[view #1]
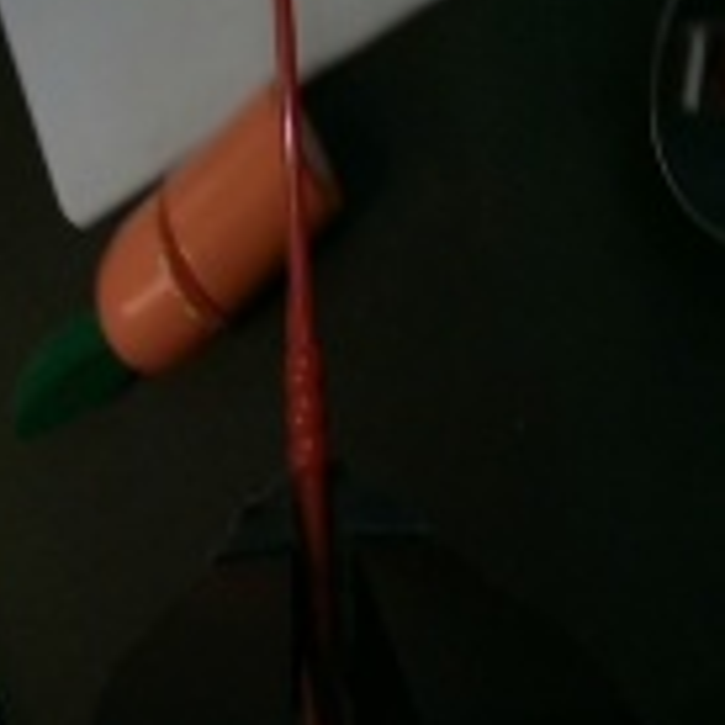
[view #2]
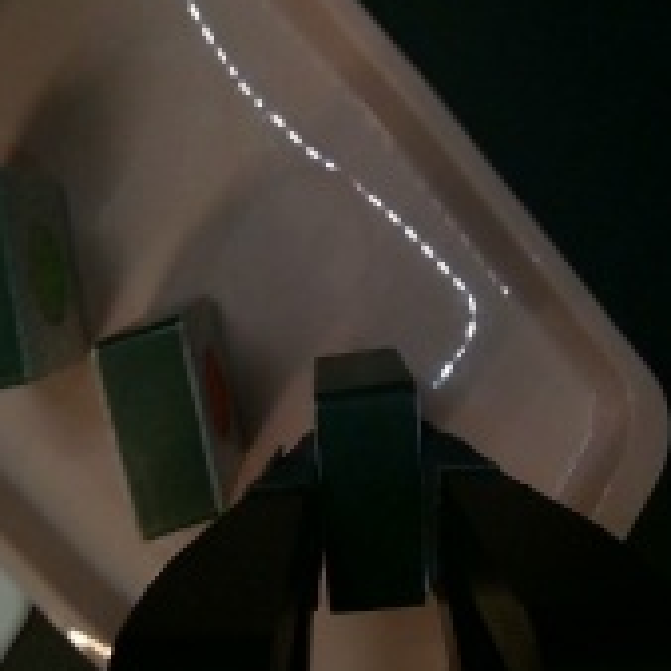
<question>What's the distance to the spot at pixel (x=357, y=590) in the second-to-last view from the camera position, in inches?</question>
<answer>4.2 inches</answer>
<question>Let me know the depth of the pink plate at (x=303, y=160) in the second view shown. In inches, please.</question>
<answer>6.9 inches</answer>
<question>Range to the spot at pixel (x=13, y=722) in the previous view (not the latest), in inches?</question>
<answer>12.3 inches</answer>
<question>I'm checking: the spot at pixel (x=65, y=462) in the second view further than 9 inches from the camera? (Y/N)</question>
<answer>N</answer>
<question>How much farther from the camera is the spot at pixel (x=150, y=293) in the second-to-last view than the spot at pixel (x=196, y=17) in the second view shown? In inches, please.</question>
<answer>1.8 inches</answer>
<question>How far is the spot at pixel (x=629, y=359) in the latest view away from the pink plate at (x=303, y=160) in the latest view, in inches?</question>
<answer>3.9 inches</answer>
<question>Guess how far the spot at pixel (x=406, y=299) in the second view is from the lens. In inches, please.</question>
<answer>7.0 inches</answer>
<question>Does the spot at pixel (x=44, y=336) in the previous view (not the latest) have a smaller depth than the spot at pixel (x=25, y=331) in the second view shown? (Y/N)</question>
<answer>N</answer>
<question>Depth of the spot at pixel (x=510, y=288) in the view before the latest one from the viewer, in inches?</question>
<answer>9.2 inches</answer>
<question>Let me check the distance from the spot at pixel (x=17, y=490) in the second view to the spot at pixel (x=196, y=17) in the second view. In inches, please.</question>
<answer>4.4 inches</answer>
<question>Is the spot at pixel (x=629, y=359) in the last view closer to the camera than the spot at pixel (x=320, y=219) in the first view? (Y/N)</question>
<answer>Y</answer>
